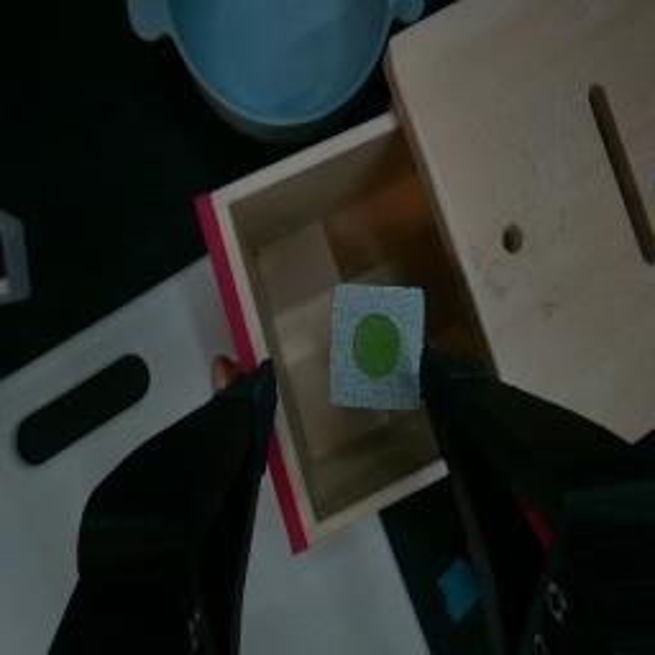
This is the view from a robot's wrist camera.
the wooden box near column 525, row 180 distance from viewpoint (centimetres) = 16.0
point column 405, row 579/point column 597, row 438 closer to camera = point column 597, row 438
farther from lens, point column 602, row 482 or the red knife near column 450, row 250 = no red knife in this image
